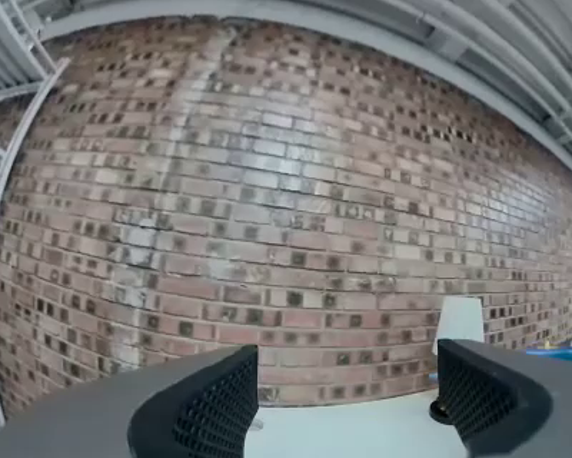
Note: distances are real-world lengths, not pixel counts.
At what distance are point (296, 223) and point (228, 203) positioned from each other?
8.87 inches

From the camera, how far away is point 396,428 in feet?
1.306

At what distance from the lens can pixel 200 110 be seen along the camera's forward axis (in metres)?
0.780

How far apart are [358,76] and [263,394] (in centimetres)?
132.3

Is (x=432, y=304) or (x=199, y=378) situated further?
(x=432, y=304)

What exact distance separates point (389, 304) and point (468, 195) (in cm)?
66.3

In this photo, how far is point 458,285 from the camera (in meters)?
0.663

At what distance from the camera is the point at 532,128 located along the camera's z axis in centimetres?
96.1

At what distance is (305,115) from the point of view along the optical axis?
795 mm

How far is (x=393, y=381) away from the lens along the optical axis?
582 mm

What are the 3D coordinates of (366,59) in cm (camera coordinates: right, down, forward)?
(35.6, -89.5, 90.9)

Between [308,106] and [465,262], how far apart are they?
926 millimetres

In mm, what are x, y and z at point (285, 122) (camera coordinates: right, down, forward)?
(-17, -396, 782)

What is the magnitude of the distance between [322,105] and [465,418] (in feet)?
3.160

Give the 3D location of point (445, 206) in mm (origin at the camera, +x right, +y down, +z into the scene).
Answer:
(660, -104, 739)

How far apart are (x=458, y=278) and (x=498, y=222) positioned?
44.4 centimetres

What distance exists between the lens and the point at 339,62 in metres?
0.884

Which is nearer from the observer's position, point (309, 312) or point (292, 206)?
point (309, 312)

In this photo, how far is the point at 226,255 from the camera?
2.196 feet

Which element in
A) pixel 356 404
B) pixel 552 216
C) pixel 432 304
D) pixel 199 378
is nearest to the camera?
pixel 199 378

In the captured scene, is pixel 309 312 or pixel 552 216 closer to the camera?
pixel 309 312

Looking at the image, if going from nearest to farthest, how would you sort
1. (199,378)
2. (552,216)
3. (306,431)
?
(199,378)
(306,431)
(552,216)

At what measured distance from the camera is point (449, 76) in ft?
3.136
